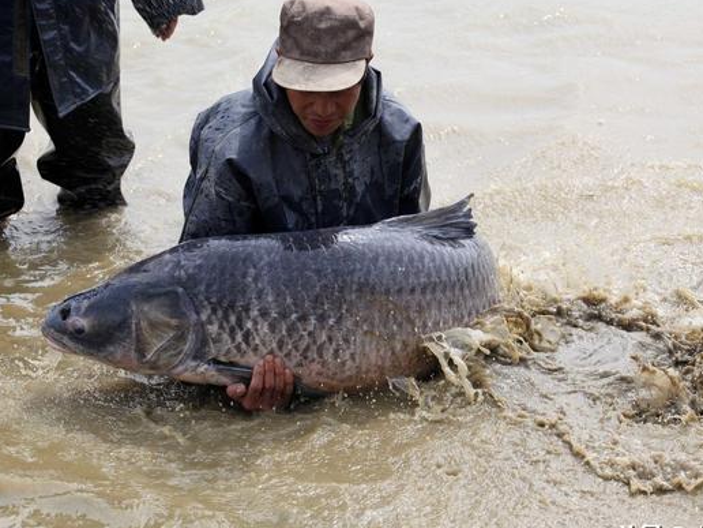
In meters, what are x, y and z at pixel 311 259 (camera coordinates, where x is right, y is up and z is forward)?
(-0.15, 0.01, 3.85)

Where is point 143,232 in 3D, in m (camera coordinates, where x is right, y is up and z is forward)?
(-1.10, 0.17, 5.62)

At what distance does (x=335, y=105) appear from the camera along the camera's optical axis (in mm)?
3877

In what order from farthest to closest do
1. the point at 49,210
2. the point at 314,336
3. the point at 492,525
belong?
the point at 49,210, the point at 314,336, the point at 492,525

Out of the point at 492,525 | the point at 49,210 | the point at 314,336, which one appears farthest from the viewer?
the point at 49,210

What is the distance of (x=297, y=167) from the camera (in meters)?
4.18

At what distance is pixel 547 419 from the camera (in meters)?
3.76

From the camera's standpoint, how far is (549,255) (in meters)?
5.14

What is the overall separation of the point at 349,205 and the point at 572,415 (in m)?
1.24

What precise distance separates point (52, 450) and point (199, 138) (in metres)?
1.39

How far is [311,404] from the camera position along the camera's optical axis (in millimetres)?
3946

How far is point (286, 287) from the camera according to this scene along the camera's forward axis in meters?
3.80

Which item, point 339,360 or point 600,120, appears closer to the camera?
point 339,360

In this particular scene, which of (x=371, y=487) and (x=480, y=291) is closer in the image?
(x=371, y=487)

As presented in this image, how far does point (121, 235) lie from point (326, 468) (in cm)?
247

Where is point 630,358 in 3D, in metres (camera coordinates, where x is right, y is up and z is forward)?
(1.09, -0.37, 4.14)

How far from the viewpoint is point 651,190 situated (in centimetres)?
581

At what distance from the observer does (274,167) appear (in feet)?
13.6

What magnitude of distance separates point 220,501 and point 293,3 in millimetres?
1771

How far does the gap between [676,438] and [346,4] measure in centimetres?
191

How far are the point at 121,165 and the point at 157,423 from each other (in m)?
2.25

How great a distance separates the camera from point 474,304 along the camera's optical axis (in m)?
4.12

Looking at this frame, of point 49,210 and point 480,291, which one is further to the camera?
point 49,210
